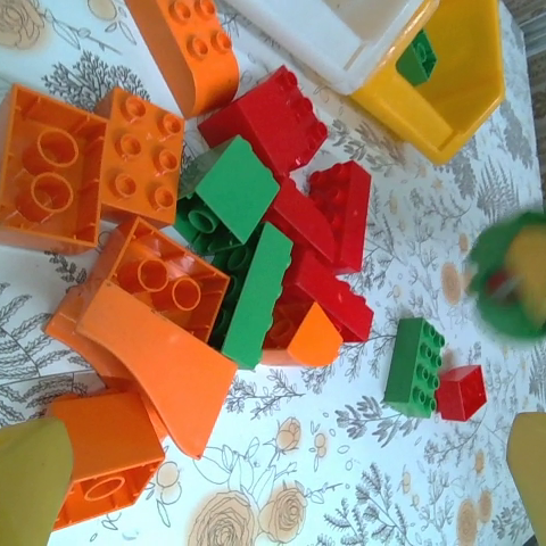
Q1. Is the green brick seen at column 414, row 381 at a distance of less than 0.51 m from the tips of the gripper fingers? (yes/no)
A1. Yes

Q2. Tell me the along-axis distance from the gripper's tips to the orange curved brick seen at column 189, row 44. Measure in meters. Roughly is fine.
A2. Approx. 0.15 m

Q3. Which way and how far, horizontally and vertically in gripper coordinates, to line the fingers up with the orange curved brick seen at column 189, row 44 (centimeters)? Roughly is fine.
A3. 4 cm to the left / 8 cm up

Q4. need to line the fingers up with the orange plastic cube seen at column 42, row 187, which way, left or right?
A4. Left

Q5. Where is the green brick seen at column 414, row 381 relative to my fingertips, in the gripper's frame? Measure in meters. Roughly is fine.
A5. 0.09 m to the right / 0.12 m down / 0.17 m forward

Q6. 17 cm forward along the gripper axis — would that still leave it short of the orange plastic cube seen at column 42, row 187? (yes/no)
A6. No

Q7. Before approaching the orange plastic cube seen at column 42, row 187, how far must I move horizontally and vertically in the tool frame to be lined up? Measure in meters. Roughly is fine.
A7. 0.08 m to the left / 0.03 m up

